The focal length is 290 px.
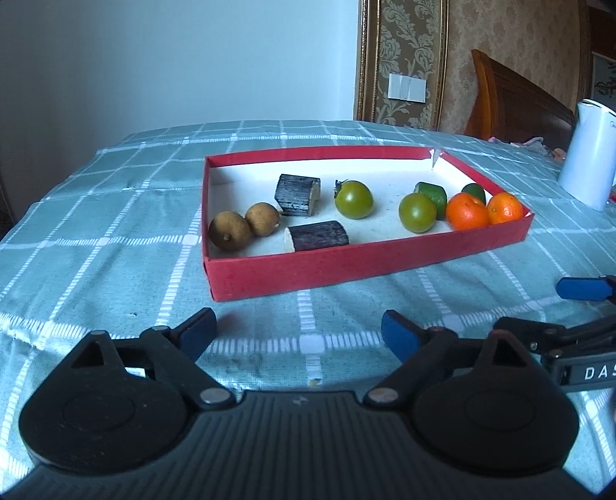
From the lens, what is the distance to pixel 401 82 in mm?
791

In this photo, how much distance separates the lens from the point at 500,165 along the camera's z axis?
462 millimetres

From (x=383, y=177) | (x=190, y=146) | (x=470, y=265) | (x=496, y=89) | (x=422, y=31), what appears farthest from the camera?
(x=496, y=89)

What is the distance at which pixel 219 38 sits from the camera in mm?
619

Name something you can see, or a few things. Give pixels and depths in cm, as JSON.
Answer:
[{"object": "teal checked cloth worktop", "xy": [115, 215], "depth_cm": 24.8}]

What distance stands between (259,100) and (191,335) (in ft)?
2.627

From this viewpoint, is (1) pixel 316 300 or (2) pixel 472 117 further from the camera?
(2) pixel 472 117

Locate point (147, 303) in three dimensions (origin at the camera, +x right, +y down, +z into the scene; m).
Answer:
(-0.097, 0.038, 0.162)

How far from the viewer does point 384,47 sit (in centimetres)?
71.0

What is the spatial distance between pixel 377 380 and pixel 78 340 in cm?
17.2

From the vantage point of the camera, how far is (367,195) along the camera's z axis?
23.5 centimetres

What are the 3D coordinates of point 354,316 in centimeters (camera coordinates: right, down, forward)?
(3.2, 4.2, 16.2)

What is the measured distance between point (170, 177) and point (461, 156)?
503 mm

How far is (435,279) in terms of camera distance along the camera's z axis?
0.189m

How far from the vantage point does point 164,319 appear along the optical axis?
0.153 m

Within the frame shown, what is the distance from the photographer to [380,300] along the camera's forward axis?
17.2 cm

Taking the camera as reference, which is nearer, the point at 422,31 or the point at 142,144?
the point at 142,144

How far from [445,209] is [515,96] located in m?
1.352
